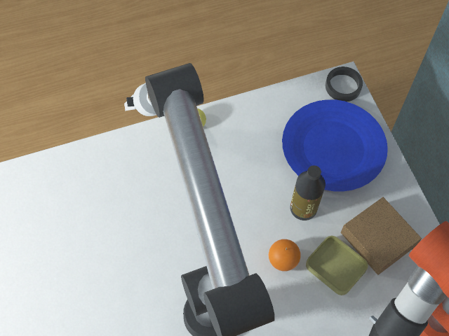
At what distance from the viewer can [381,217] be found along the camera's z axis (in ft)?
5.94

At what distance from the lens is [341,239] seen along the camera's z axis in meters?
1.83

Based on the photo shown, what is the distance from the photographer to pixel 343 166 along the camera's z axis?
1919 mm

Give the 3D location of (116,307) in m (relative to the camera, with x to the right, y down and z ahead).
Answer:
(-0.241, 0.313, 1.737)

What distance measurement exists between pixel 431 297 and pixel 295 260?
511 millimetres

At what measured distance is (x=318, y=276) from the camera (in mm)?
1772

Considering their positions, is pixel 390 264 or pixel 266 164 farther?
pixel 266 164

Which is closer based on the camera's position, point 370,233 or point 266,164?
point 370,233

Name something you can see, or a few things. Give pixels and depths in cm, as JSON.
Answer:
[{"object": "tray", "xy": [337, 265], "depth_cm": 179.8}]

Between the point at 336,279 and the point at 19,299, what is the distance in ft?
2.35

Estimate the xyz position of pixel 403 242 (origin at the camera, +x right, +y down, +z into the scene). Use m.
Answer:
(0.412, 0.172, 1.783)

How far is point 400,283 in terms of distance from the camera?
1.78 m

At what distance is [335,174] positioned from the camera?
1908mm

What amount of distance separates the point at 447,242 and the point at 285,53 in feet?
5.88

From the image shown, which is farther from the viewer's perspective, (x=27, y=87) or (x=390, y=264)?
(x=27, y=87)

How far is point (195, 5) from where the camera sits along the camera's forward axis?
3.04 metres

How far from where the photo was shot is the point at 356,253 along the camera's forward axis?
1.80 meters

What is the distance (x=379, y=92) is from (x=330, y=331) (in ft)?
4.45
